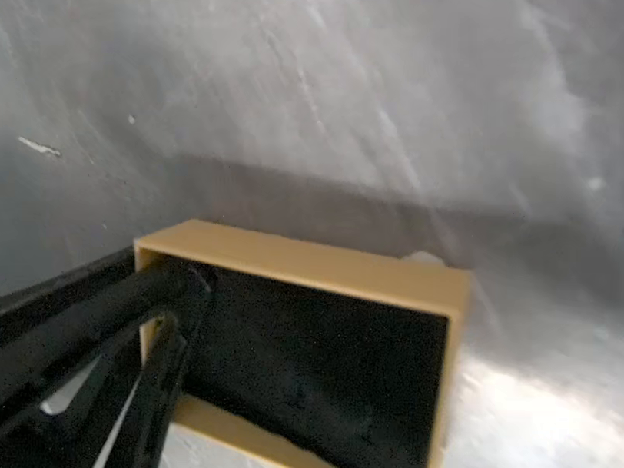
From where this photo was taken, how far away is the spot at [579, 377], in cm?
12.0cm.
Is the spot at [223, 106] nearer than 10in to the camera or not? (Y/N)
Y.
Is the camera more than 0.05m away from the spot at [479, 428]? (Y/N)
Y.
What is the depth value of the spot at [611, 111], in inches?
4.2in.
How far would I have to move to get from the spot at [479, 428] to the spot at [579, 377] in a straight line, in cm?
2.5cm.
